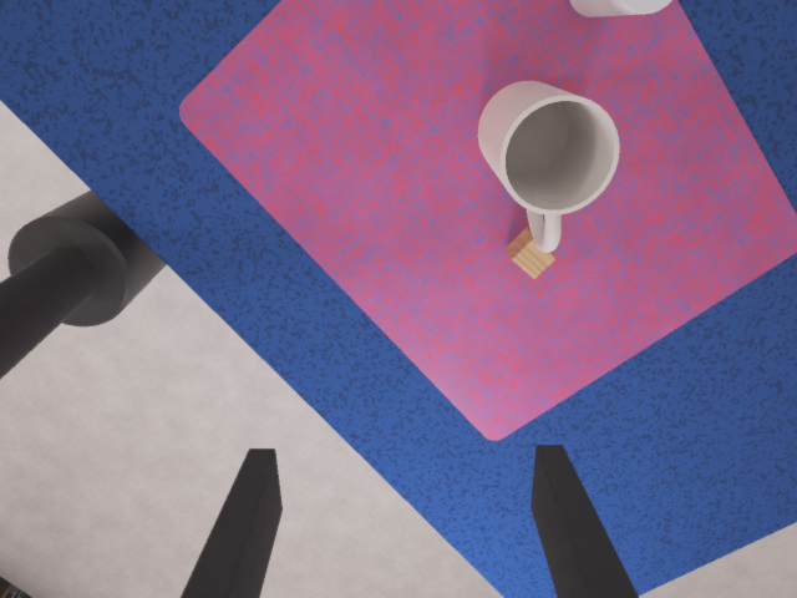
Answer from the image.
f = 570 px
What's the distance between the gripper's fingertips and the mug, in centimeters?

32.6 centimetres in a straight line.

Is the gap between the fingertips and the block smaller than 20 centimetres? Answer yes or no.

no

How far does the arm still need to advance before the fingertips are even with pixel 619,50, in centimeters?

Looks like 30.8 centimetres.

Pixel 619,50 sideways from the fingers: how far, in centimeters?

I'd say 14.5 centimetres right.

Wrist camera view: which way, up or down, to aim the gripper at pixel 534,142?

Direction: up.

if the hand moves 20 centimetres straight ahead, does it still fall short of pixel 534,142
Answer yes or no.

yes

What is the forward (approach-axis) distance from the jaw tips to pixel 272,349, in centimeters?

About 31.8 centimetres.

